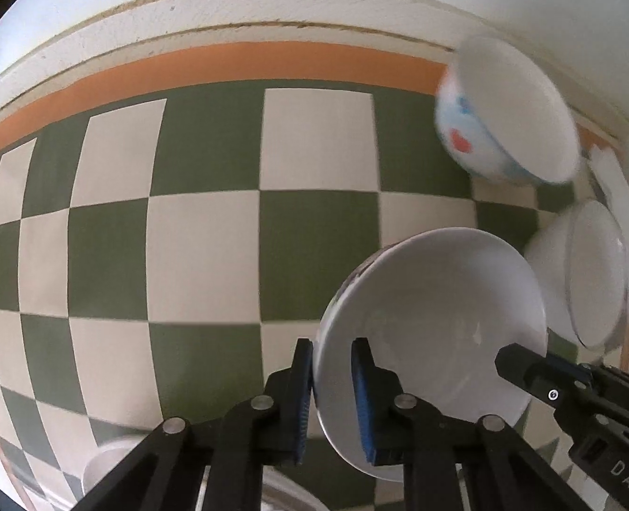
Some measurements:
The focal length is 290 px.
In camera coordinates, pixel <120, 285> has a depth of 17 cm.
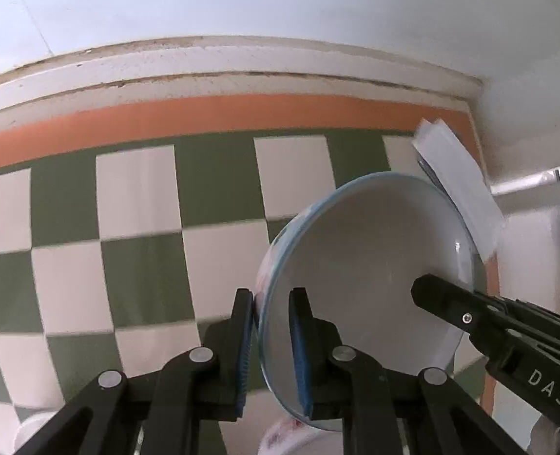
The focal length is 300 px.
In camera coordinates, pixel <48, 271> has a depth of 22 cm.
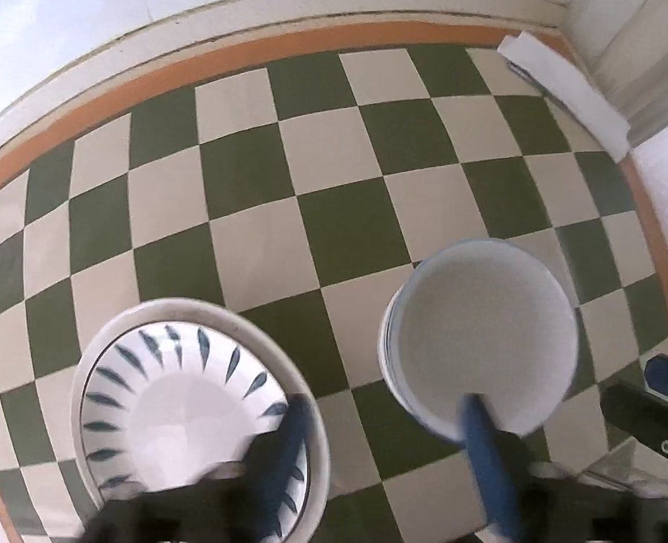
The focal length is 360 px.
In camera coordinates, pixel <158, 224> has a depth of 29 cm.
